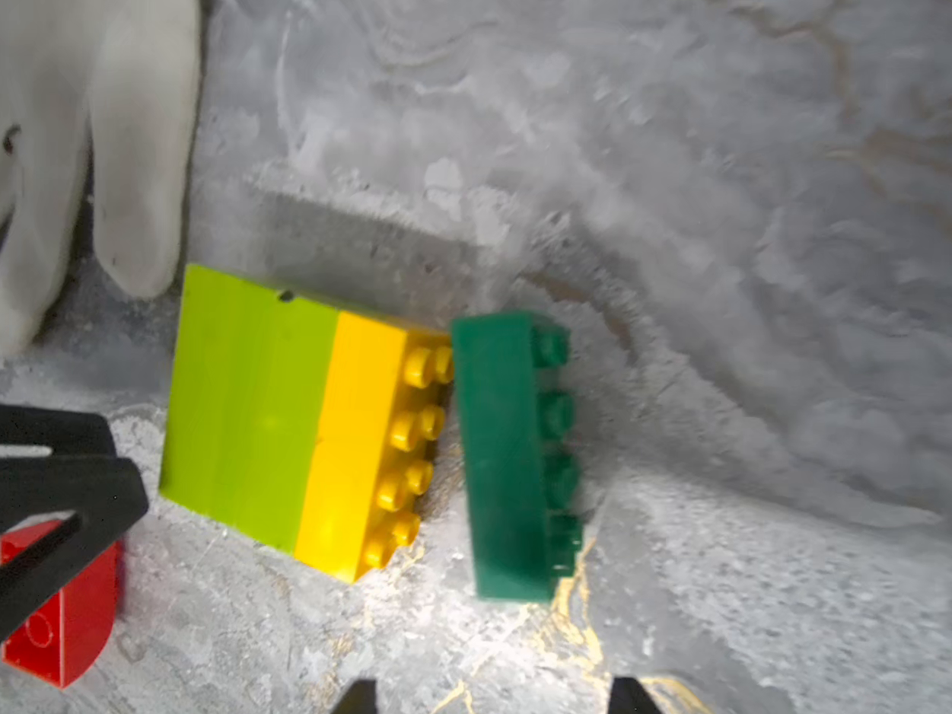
Which of the yellow brick at [380, 417] or the glove has the larger y coordinate if y increases downward in the image?
Answer:
the yellow brick
To have a horizontal scan of the image reach the yellow brick at [380, 417] only after the glove, should it begin at the left or right edge?
Answer:
left
Relative to the glove, is steering to the right a move toward or away from it?
Answer:
away from
